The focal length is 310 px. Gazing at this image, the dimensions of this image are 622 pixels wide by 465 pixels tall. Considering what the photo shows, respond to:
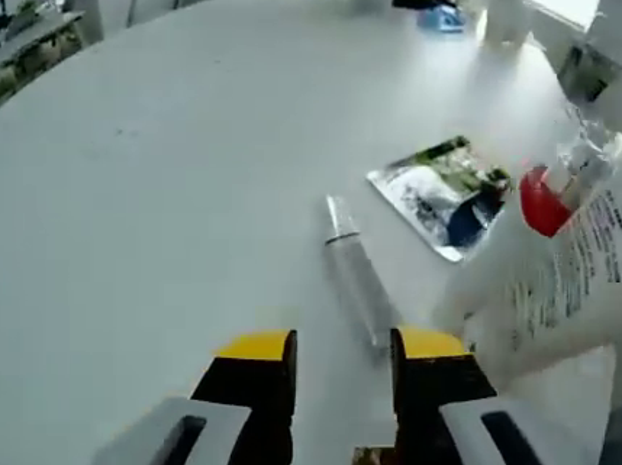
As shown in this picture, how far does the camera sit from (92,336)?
0.585ft

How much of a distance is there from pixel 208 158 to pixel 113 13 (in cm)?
240.2

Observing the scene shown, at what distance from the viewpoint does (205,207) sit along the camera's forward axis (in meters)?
0.26

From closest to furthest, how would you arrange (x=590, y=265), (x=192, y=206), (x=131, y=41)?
(x=590, y=265)
(x=192, y=206)
(x=131, y=41)

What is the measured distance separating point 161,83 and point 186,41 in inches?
8.25

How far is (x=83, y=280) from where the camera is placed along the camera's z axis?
0.669 feet

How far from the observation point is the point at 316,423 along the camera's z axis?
6.34 inches

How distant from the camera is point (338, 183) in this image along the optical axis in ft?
0.91

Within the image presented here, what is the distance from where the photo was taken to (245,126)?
325 mm

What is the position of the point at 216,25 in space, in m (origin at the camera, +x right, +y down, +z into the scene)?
(-0.234, -0.478, 0.579)

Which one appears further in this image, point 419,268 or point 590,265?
point 419,268

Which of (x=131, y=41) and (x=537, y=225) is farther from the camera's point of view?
(x=131, y=41)

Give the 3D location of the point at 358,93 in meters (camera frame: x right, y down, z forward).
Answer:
(0.064, -0.188, 0.383)

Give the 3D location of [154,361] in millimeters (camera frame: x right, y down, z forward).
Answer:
(-106, 89, 176)

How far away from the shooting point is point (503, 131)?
357mm

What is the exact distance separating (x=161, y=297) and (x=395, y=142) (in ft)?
0.90

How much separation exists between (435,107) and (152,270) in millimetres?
390

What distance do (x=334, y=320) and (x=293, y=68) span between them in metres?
0.38

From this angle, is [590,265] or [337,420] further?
[337,420]

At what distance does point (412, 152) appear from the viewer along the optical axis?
1.014 feet

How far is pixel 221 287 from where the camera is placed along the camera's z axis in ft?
0.70

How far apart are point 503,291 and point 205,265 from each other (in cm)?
19.9

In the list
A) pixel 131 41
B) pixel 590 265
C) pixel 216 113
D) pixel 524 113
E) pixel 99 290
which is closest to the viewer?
pixel 590 265
